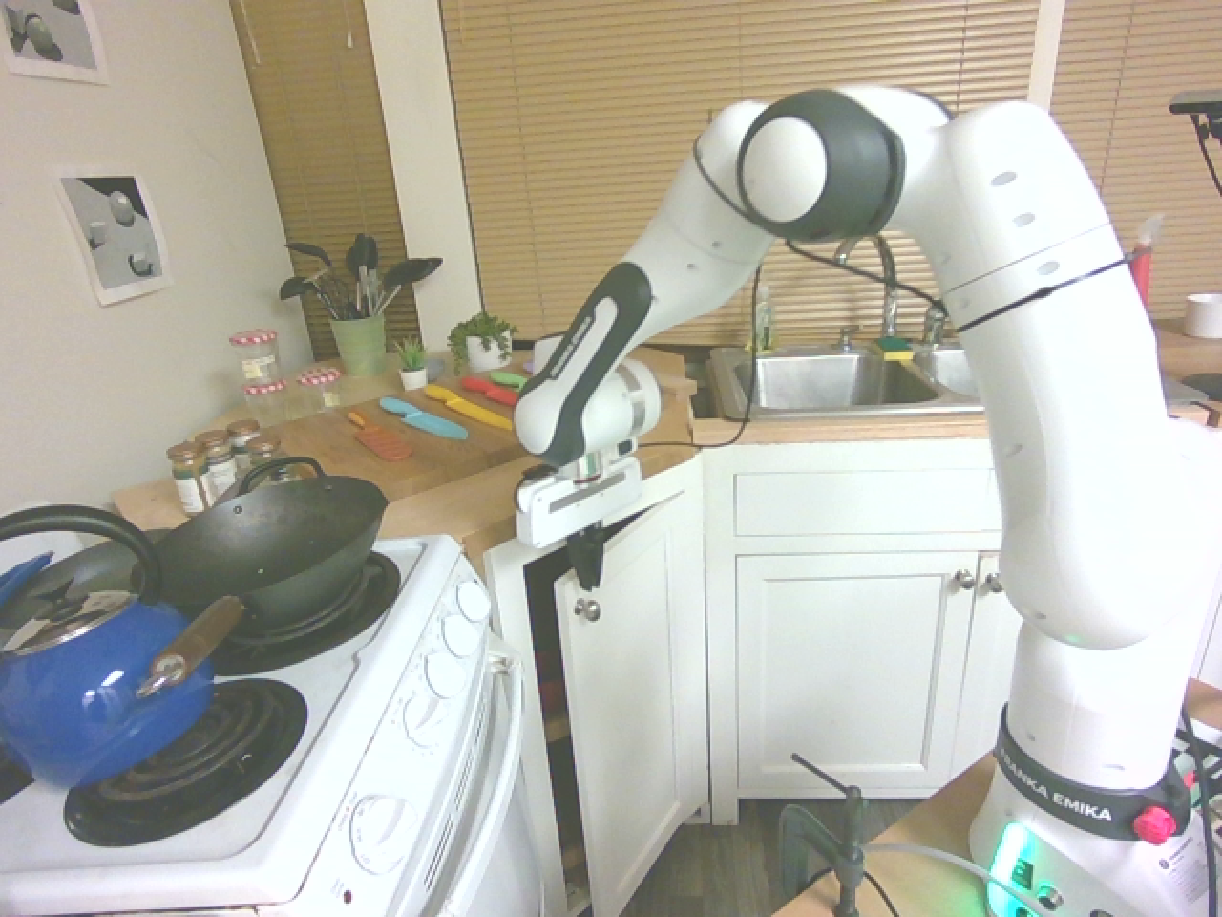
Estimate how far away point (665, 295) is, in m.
0.700
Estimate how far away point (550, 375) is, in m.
0.789
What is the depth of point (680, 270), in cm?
68.9
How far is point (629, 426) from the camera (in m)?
0.862
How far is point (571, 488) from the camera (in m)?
0.973
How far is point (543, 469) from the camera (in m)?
0.947
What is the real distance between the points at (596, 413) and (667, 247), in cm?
20.5
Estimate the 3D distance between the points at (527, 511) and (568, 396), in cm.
21.2
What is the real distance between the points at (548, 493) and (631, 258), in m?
0.343
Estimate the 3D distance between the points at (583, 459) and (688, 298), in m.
0.306
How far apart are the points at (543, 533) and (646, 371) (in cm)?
24.6
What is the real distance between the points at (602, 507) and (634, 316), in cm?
37.0
